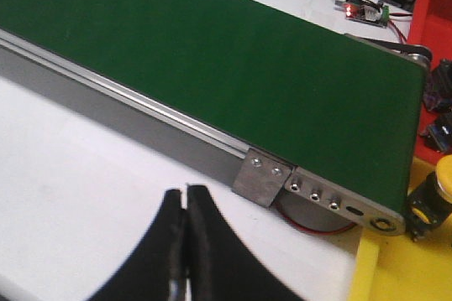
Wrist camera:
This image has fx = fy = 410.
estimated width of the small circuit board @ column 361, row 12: 2.6 centimeters.
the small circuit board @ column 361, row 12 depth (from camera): 49.0 centimeters.
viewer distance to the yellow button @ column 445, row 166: 29.3 centimeters.
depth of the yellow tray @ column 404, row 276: 32.0 centimeters.
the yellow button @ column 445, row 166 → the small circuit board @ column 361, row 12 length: 25.1 centimeters.
